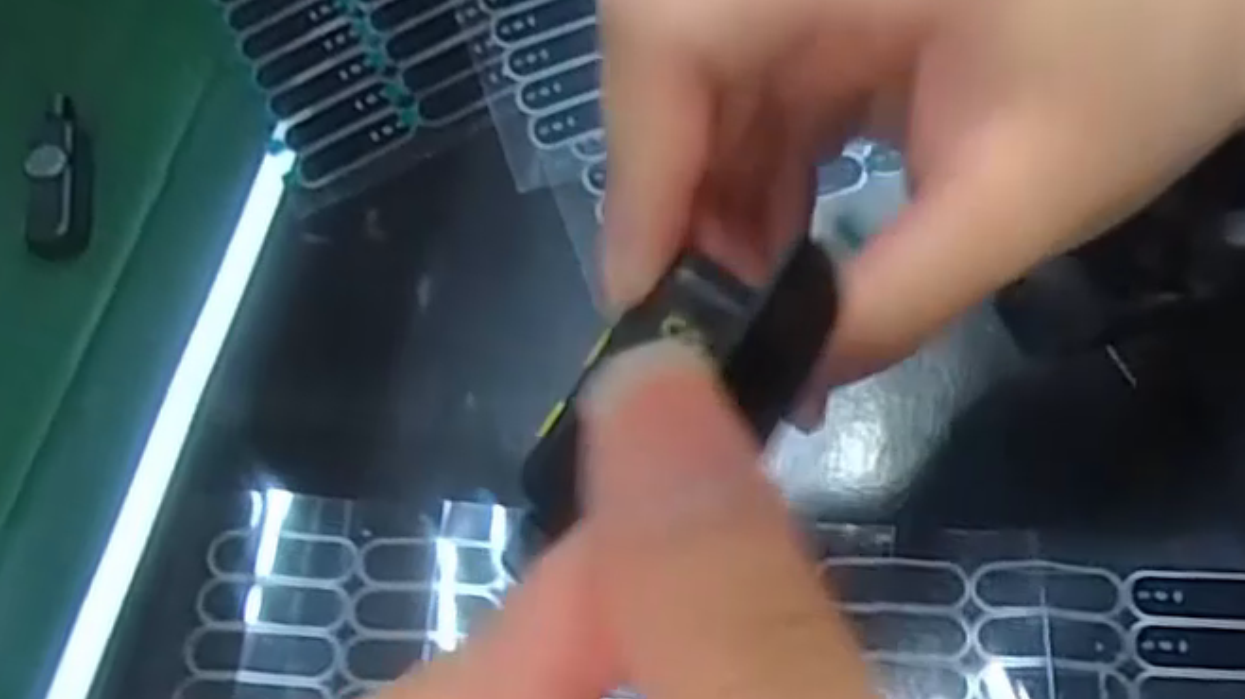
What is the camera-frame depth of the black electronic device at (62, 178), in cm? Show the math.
Edge pixels: (59, 95), (59, 262)
Physical size parallel to the image plane: about 5.4 cm
Size in the image = 262 - 95 = 167 px
Focal length: about 1150 px
Distance = focal length * physical size / size in the image = 1150 * 5.4 / 167 = 37.2 cm
